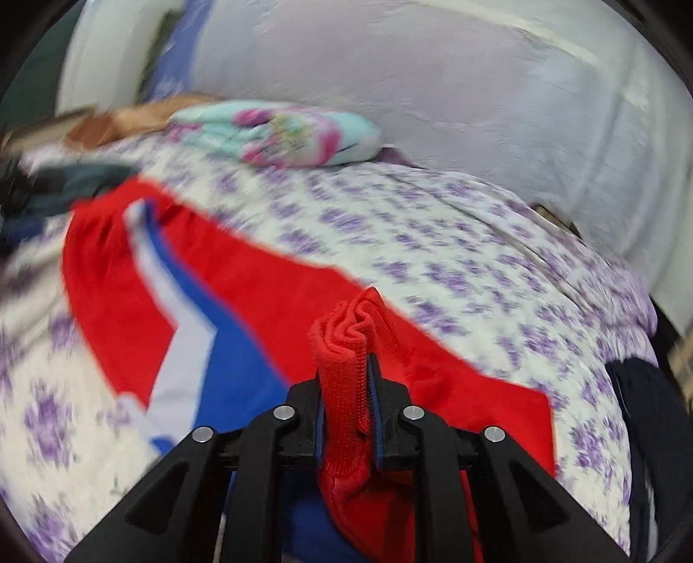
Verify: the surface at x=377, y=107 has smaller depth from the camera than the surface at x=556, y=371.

no

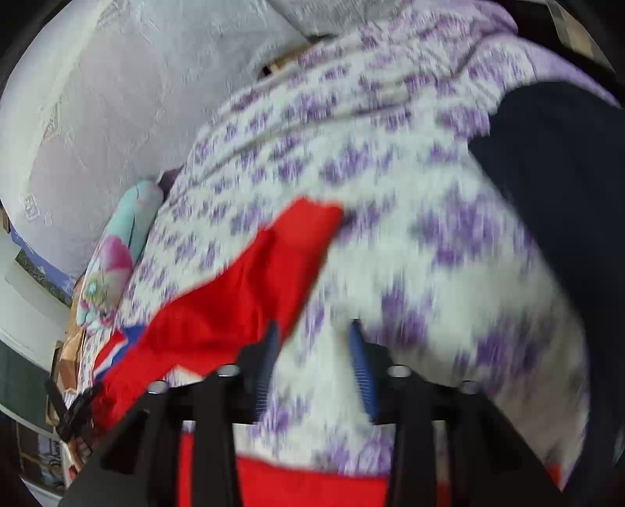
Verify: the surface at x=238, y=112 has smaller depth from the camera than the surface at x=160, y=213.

yes

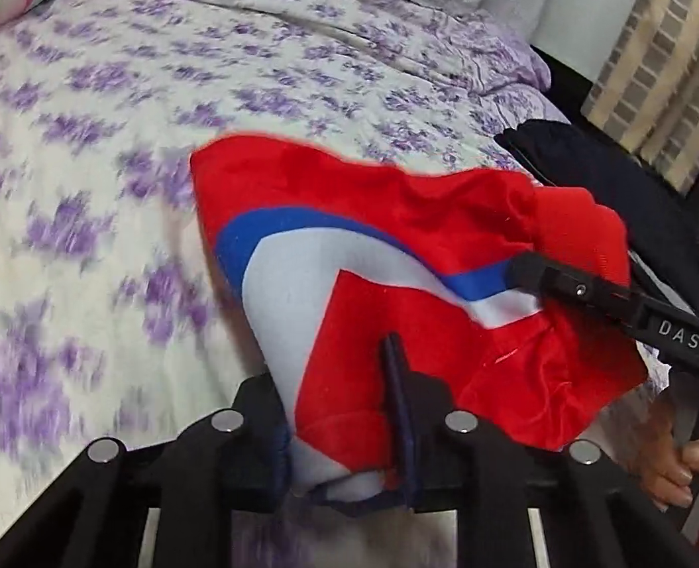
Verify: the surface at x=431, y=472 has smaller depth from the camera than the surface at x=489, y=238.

yes

